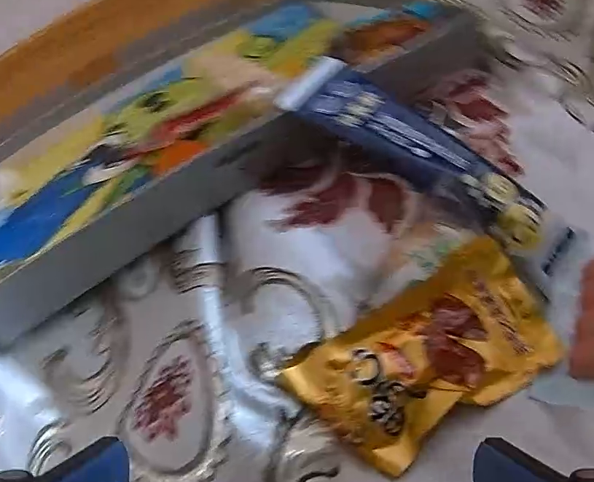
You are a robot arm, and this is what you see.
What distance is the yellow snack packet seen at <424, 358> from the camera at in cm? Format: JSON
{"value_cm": 20.4}
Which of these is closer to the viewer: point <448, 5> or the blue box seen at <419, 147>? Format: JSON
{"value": "blue box seen at <419, 147>"}
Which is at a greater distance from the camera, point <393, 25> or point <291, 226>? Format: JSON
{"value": "point <393, 25>"}
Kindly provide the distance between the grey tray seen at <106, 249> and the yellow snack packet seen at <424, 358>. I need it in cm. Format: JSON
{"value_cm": 17.2}
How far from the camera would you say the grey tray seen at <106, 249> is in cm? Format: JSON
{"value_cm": 27.5}
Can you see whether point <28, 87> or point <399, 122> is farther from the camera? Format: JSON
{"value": "point <28, 87>"}
